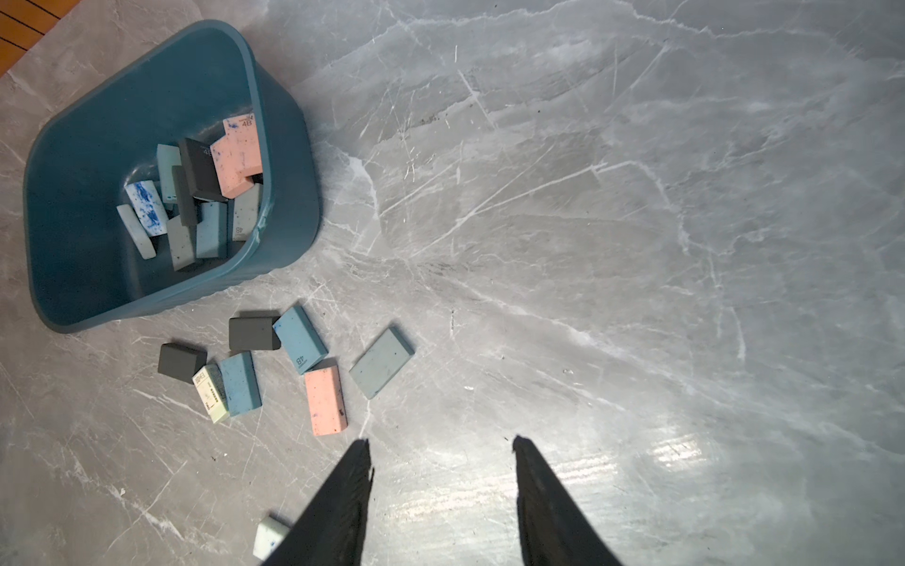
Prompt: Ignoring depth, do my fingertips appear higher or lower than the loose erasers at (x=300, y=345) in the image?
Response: lower

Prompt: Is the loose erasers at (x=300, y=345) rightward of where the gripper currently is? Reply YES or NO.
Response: NO

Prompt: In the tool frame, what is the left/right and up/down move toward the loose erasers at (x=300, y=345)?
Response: left 11.1 centimeters / down 6.5 centimeters

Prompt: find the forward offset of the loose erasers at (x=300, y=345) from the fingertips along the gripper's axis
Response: roughly 13.3 centimeters

